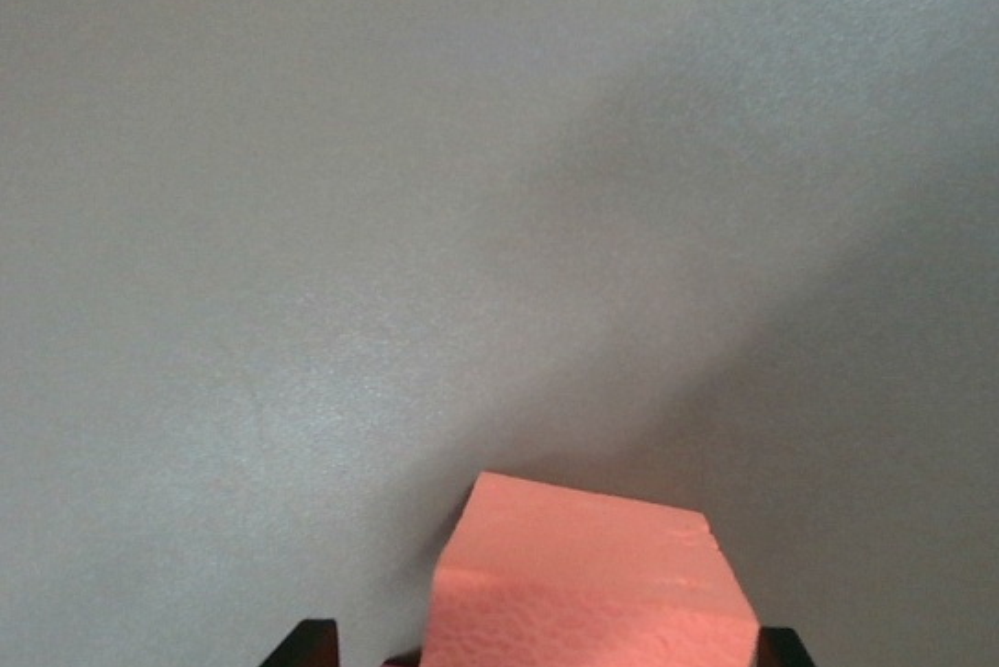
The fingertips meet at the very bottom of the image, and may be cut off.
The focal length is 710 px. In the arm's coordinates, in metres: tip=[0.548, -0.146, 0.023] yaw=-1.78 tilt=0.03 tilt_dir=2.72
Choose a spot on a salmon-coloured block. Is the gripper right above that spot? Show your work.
Salmon-coloured block: pixel (590, 638)
Spot straight below the gripper: (548, 663)
Gap right in the picture ≈ 0.011 m
Gap up in the picture ≈ 0.023 m
Picture right, in the arm's axes = (cos(yaw), sin(yaw)) = (cos(-1.78), sin(-1.78)) = (-0.208, -0.978)
Picture up, in the arm's axes = (-sin(yaw), cos(yaw)) = (0.978, -0.208)
Move = gap right × picture right + gap up × picture up = 0.011 × (-0.208, -0.978) + 0.023 × (0.978, -0.208) = (0.020, -0.016) m
New position = tip + move = (0.548, -0.146) + (0.020, -0.016) = (0.568, -0.162) m
Distance to move = √(0.020² + (-0.016)²) = 0.026 m
Lined up (within 0.02 m)? 0.026 ≥ 0.02, so no
